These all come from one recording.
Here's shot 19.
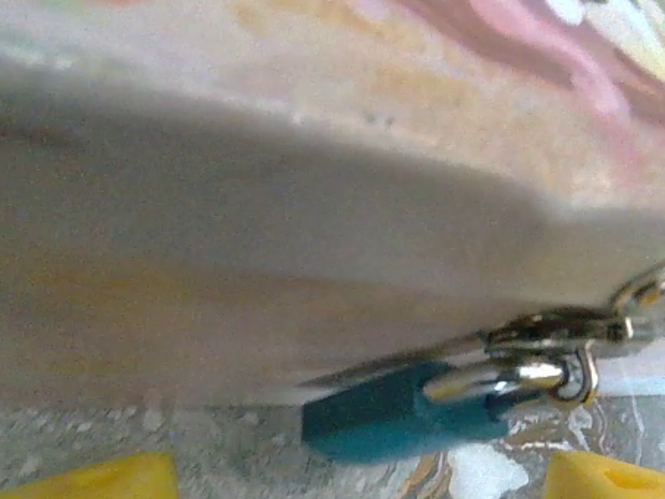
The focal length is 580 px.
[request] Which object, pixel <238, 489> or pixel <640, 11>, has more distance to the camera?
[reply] pixel <238, 489>
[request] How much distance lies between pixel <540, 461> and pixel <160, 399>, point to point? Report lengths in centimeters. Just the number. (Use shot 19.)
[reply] 9.0
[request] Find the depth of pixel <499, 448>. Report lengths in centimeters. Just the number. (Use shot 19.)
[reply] 13.1
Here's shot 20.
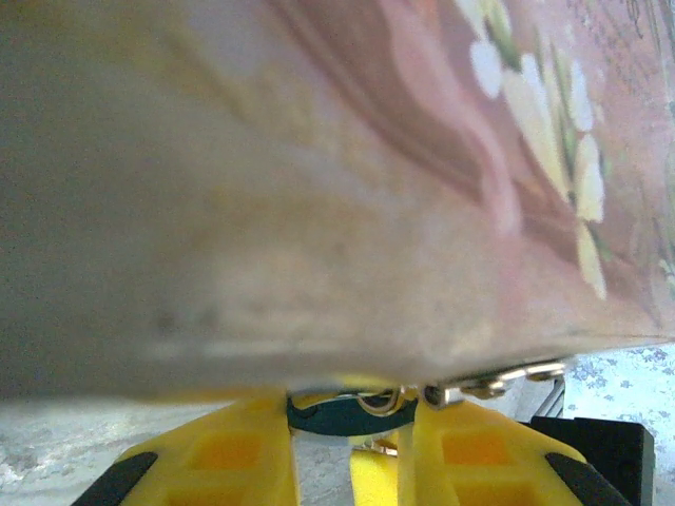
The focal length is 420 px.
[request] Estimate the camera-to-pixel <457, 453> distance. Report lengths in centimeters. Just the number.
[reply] 6.9
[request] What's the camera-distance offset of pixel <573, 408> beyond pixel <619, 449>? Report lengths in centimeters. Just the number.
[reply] 50.4
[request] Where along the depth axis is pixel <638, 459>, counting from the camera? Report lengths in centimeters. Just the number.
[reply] 13.5
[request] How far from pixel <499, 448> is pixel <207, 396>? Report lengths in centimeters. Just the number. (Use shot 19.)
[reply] 7.1
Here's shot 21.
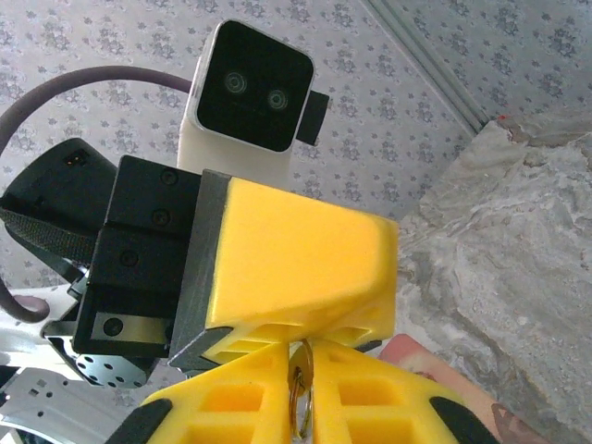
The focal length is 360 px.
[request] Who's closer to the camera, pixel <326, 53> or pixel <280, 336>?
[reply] pixel <280, 336>
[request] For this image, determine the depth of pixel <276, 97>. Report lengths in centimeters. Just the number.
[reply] 14.3
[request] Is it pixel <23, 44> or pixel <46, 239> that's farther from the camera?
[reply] pixel <23, 44>
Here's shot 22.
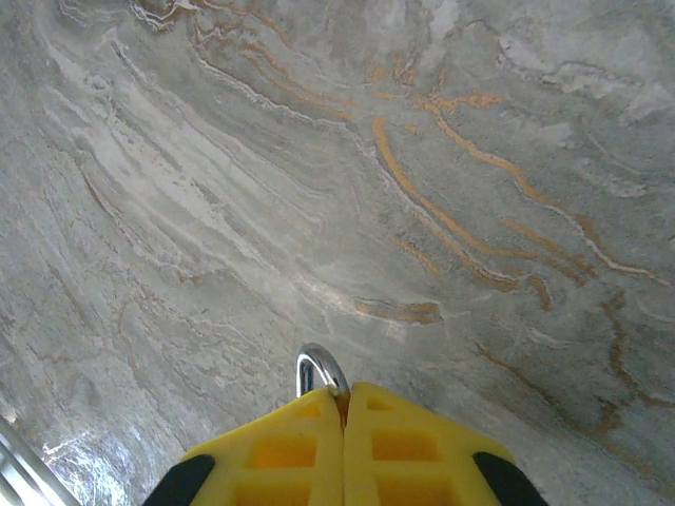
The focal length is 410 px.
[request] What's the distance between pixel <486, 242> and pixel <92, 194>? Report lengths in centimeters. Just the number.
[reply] 15.9
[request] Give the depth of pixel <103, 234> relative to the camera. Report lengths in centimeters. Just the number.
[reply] 17.2
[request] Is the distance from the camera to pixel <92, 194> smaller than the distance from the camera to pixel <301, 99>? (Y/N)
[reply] N
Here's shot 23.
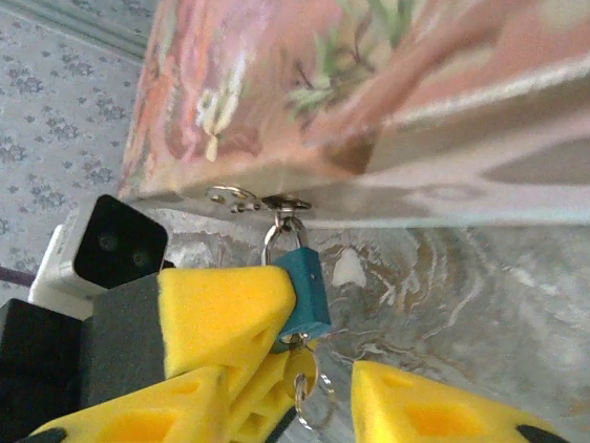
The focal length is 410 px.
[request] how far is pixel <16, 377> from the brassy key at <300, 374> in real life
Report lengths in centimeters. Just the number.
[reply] 8.8
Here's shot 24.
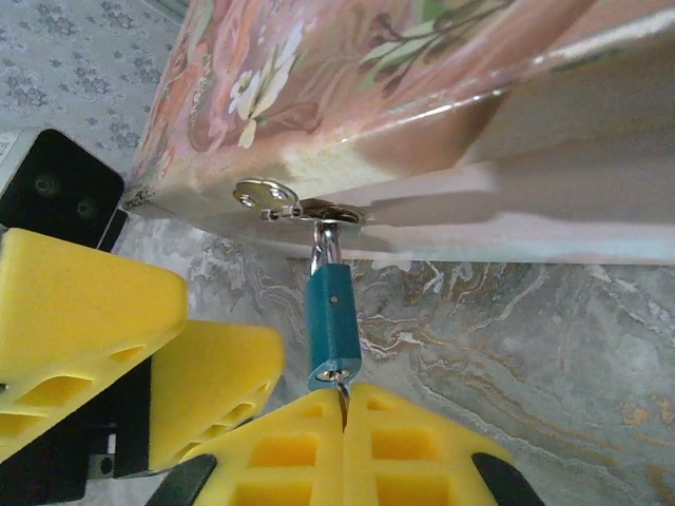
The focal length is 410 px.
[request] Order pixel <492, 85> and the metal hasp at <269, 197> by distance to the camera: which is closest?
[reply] pixel <492, 85>
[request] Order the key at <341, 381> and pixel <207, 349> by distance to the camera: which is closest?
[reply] key at <341, 381>
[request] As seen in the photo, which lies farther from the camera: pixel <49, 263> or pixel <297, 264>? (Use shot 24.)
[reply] pixel <297, 264>
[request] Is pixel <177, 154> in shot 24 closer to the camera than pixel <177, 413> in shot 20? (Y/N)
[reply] Y
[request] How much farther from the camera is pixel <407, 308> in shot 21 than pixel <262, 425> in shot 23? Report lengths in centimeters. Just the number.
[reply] 39.9
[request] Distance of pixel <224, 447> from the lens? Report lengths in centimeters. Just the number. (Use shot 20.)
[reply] 7.0
